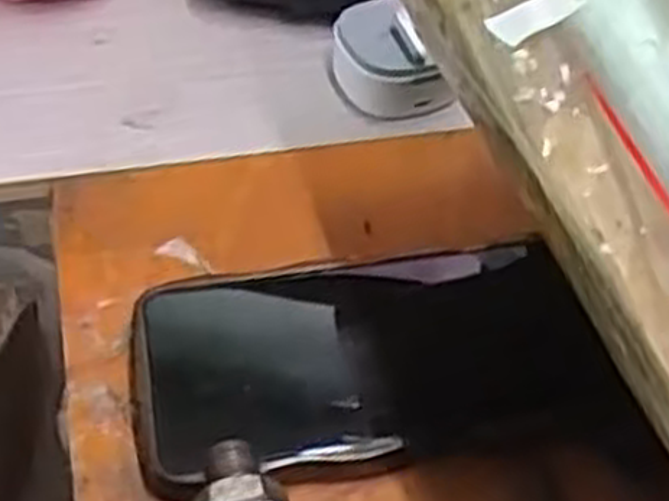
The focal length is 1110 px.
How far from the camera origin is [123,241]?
41.7 centimetres

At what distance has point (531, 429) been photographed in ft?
1.211

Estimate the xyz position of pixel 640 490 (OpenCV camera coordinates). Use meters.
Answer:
(0.096, 0.074, 0.356)

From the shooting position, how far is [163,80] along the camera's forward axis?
0.487 m

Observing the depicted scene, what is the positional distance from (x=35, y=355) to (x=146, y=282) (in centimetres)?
38.1

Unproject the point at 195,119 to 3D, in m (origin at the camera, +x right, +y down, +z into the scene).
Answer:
(-0.059, -0.056, 0.470)

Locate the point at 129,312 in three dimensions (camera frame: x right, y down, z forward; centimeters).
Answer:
(-7.2, 2.1, 39.3)

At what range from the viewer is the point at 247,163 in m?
0.455

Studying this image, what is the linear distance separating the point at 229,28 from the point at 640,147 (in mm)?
303

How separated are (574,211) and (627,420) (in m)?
0.139

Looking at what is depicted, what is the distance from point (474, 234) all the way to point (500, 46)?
144mm

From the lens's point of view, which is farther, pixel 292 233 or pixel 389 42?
pixel 389 42

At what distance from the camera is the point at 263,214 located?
0.435m

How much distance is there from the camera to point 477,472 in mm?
359

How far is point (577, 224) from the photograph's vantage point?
24.7 centimetres

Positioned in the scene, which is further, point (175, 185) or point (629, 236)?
point (175, 185)

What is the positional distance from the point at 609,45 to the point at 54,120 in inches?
10.65

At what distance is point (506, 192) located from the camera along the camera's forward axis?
42.8 cm

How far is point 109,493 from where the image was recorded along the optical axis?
352 mm

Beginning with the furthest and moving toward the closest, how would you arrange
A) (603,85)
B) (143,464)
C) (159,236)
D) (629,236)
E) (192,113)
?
(192,113) → (159,236) → (143,464) → (603,85) → (629,236)

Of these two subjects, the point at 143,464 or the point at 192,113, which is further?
the point at 192,113

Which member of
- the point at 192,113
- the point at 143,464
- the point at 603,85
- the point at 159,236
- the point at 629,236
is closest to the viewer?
the point at 629,236

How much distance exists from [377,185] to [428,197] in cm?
2.2
